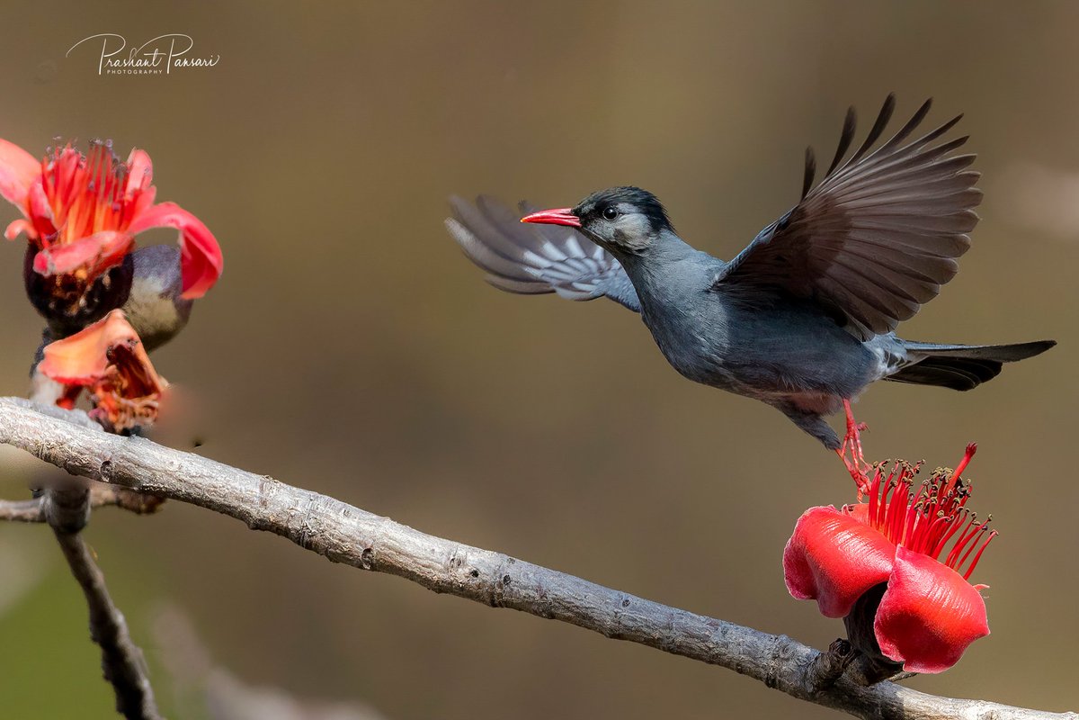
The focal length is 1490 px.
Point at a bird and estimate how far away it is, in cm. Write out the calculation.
Position in the image: (778, 280)
Endpoints: (463, 249), (1050, 340)
Apparent span = √((1050 − 463)² + (340 − 249)²) = 594 px
True span ≈ 27.9 cm
Distance = focal length × true span / apparent span = 1490 × 27.9 / 594 = 70.0 cm
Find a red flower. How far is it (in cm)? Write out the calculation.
Position in the image: (900, 562)
Endpoints: (809, 509), (988, 628)
Apparent span = √((988 − 809)² + (628 − 509)²) = 215 px
True span ≈ 8.1 cm
Distance = focal length × true span / apparent span = 1490 × 8.1 / 215 = 56.1 cm
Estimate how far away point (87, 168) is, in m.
0.576
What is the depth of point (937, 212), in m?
0.633
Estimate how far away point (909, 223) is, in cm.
64.7
